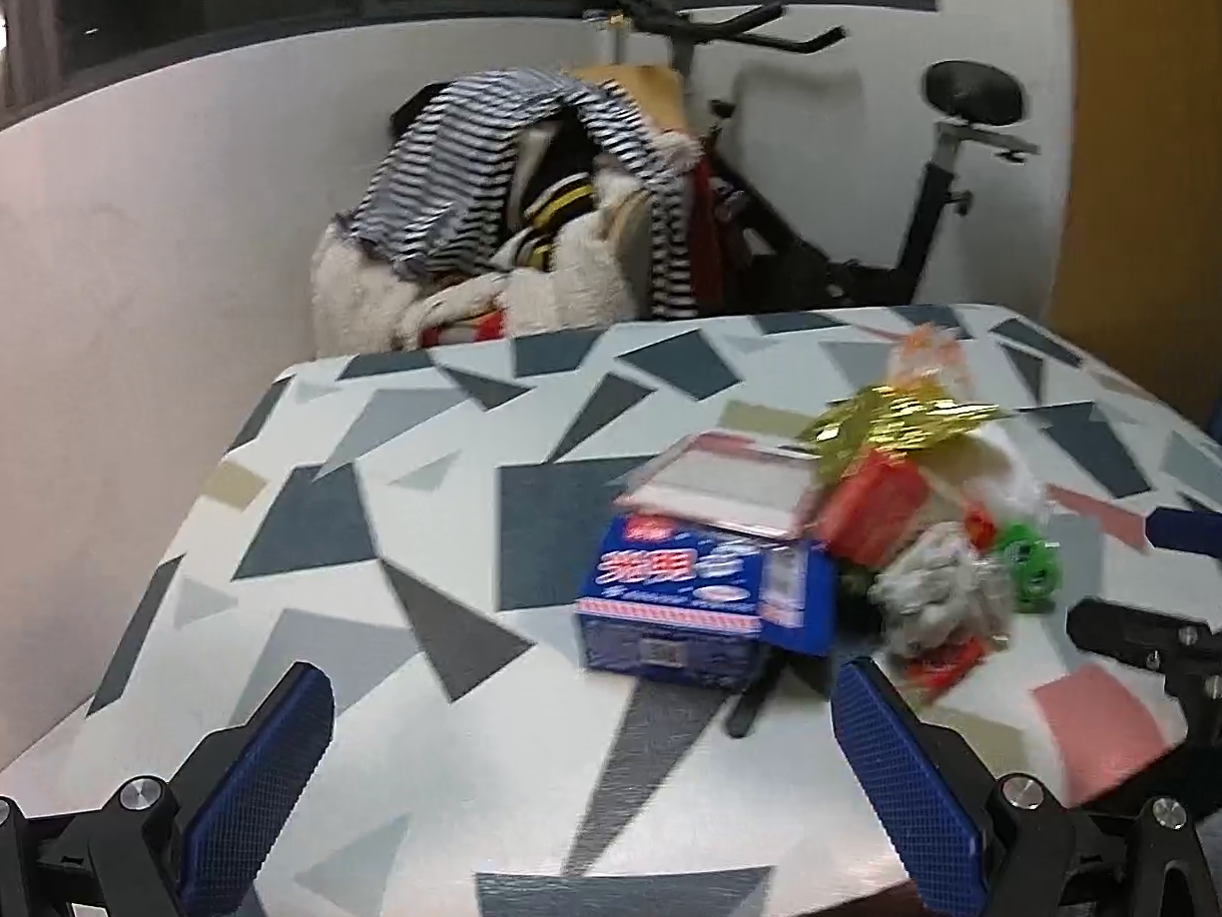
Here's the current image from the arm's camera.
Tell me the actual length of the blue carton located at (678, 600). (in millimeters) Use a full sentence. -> The object referred to as the blue carton located at (678, 600) is roughly 118 mm long.
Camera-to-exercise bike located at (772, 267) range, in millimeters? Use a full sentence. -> From where the picture was taken, the exercise bike located at (772, 267) is about 1142 mm away.
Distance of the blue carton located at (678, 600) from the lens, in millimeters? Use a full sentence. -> From the viewpoint of this photo, the blue carton located at (678, 600) is 274 mm away.
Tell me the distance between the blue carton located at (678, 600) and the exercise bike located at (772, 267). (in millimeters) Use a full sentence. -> A string stretched from the blue carton located at (678, 600) to the exercise bike located at (772, 267) would measure 1058 mm.
